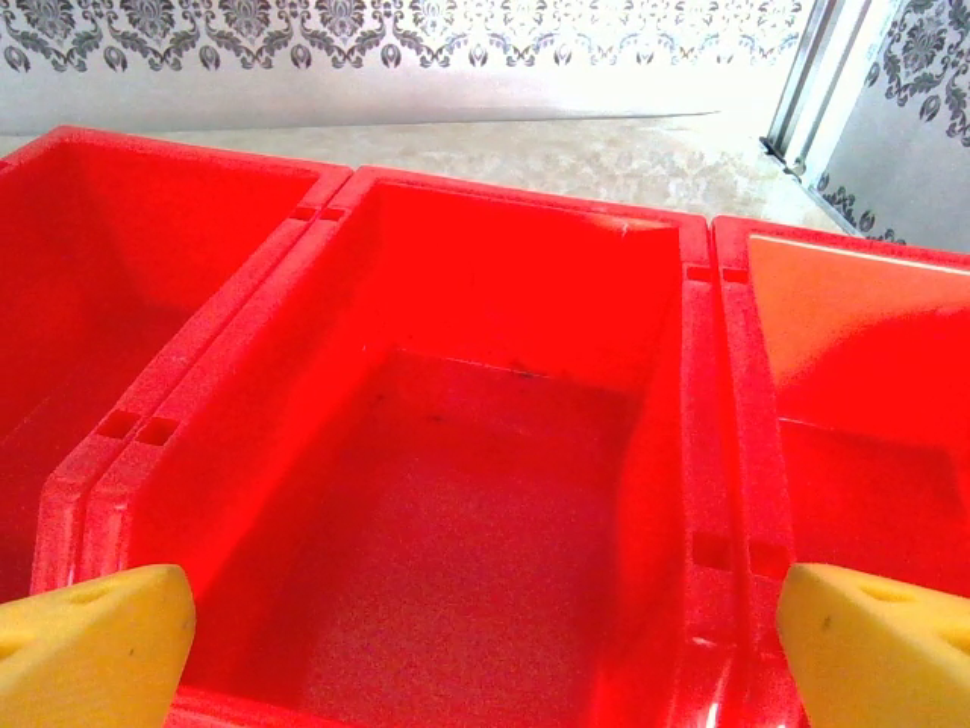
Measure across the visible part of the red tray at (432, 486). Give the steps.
Physical size ≈ 12.5 cm
Edge pixels: (126, 447), (722, 447)
Apparent size = 722 − 126 = 596 px
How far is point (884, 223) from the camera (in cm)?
40.1
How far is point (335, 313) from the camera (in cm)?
19.1
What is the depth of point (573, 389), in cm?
24.2
